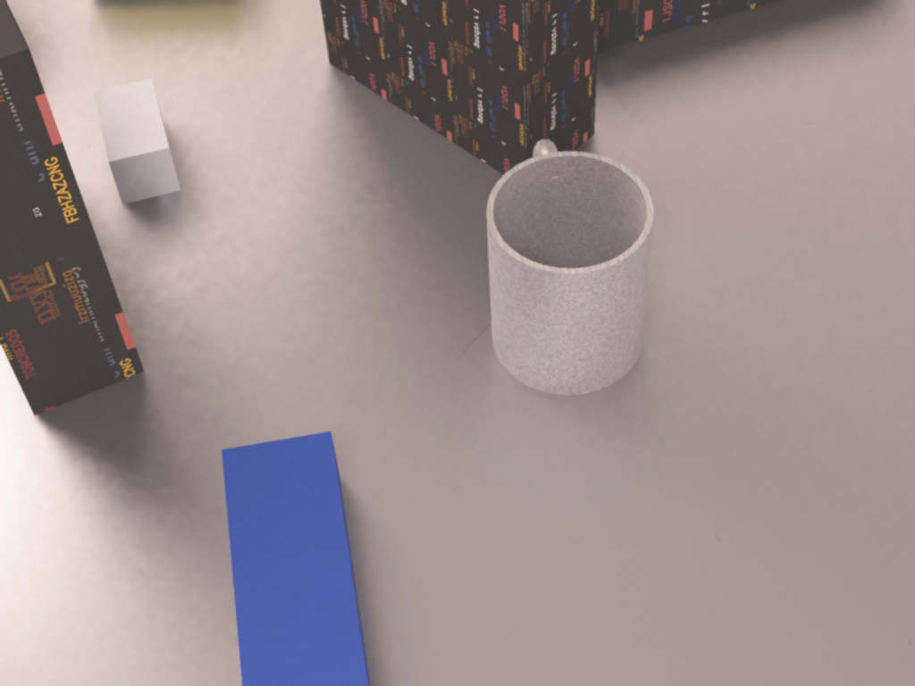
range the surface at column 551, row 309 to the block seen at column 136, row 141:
0.271 meters
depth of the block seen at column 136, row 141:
0.806 meters
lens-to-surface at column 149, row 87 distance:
0.833 meters
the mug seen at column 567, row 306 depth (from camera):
0.674 meters
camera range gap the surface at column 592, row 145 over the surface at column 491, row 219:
0.157 meters
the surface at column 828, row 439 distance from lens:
0.705 meters
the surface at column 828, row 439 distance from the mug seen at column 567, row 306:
0.145 meters
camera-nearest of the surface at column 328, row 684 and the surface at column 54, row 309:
the surface at column 328, row 684
